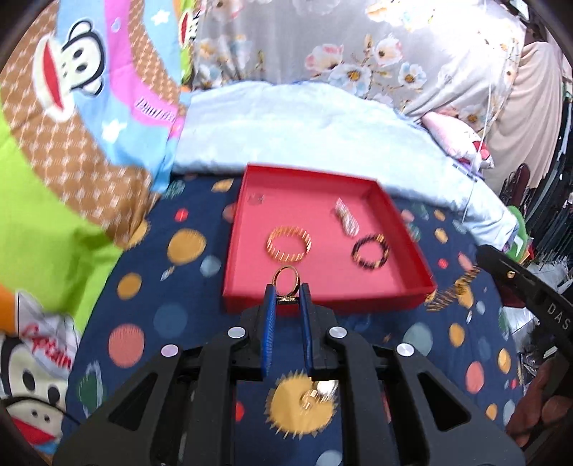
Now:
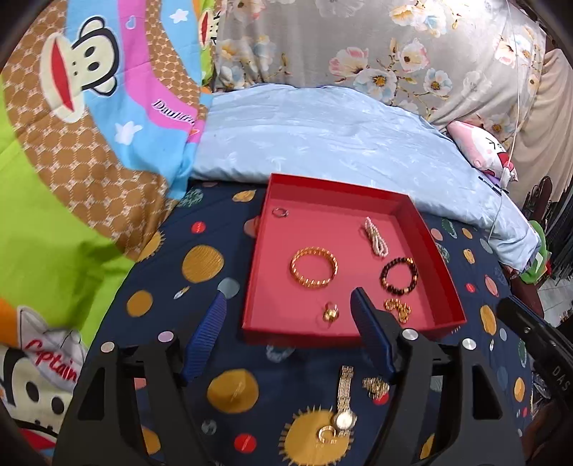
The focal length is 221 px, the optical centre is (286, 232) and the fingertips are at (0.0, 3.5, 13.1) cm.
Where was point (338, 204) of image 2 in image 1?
[310, 190]
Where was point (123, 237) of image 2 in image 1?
[112, 226]
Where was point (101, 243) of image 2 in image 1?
[92, 231]
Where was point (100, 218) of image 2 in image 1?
[91, 207]
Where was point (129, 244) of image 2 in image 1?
[118, 233]
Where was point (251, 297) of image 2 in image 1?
[231, 271]
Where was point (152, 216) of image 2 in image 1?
[137, 207]
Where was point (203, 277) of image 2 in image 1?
[187, 258]
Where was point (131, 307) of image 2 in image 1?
[121, 289]
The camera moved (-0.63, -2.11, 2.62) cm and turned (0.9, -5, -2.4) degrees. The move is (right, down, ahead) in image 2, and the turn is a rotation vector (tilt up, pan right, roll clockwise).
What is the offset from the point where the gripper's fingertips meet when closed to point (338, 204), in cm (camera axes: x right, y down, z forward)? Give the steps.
Same point in image 1: (310, 190)
Lens distortion: small
Without the rotation = (310, 190) rotated by (-0.9, 5, 2.4) degrees = (331, 194)
Parallax in y = 194 - 204 = -10 px
Pixels from centre = 194 - 232 = -38 px
Depth = (focal length * move down - pixels from centre * move ahead) / parallax = (221 * (-2.11) - (-38) * 2.62) / (-10) = (-466.31 - (-99.56)) / (-10) = -366.75 / (-10) = 36.7 cm
Right of the camera ≈ 8.7 cm
Down from the camera ≈ -4.8 cm
Offset = (right, down, depth) - fingertips = (8.7, -4.8, 36.7) - (0.0, 3.5, 13.1) = (8.7, -8.3, 23.6) cm
Between the fingers? no
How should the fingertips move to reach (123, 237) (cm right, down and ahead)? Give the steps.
Same point in image 1: (112, 226)
Lens distortion: too large to triangulate
Depth ≈ 23.4 cm
Right of the camera ≈ -21.7 cm
Down from the camera ≈ 0.6 cm
Offset = (right, down, depth) - fingertips = (-21.7, 0.6, 23.4) - (0.0, 3.5, 13.1) = (-21.7, -2.9, 10.3) cm
Between the fingers? no
